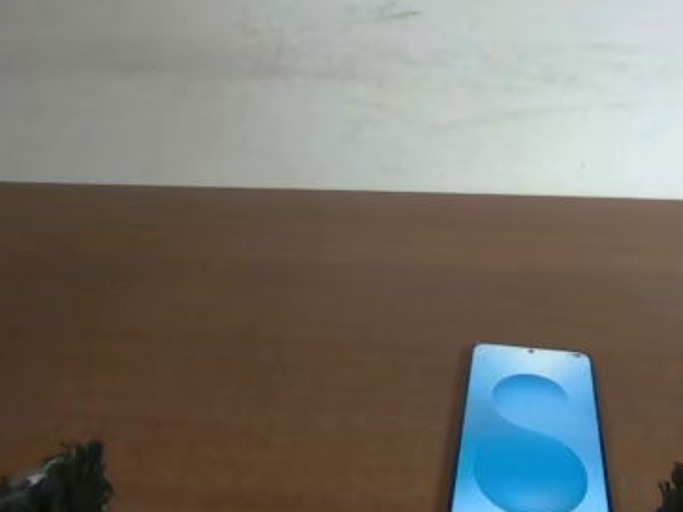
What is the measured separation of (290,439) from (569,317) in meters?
0.21

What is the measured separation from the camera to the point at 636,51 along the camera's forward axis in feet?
1.74

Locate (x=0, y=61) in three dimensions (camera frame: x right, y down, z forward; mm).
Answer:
(-332, -191, 635)

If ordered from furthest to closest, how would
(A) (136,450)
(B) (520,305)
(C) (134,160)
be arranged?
(C) (134,160) > (B) (520,305) > (A) (136,450)

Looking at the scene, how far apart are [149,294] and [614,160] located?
44.3 centimetres

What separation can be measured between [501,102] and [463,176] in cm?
8.2

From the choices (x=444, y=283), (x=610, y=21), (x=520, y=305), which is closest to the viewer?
(x=520, y=305)

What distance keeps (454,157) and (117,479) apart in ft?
1.39

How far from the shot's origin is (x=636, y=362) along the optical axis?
0.37 meters

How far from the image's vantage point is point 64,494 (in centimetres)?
8.7

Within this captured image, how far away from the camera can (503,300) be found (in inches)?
17.54

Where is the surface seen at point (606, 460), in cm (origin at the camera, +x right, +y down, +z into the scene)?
(13.9, 10.7, 30.5)

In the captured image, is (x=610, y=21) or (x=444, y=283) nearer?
(x=444, y=283)

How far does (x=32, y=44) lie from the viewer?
0.62m

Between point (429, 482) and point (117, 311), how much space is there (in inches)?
10.70

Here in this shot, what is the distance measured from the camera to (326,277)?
48.9cm

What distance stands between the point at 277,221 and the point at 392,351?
0.751 ft

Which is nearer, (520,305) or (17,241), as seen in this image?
(520,305)

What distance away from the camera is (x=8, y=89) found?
0.65 meters

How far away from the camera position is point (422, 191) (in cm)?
62.9

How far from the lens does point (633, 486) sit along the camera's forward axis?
290 mm

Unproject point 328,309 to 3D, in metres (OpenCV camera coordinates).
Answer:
(-0.008, 0.039, 0.448)

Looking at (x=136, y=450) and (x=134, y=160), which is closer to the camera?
(x=136, y=450)
